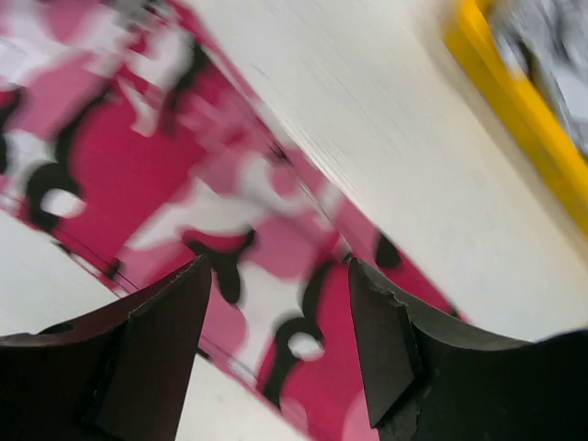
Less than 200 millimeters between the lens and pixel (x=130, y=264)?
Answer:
No.
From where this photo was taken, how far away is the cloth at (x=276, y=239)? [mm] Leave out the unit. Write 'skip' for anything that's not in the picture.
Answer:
304
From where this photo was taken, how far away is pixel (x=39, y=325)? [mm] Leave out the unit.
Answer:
310
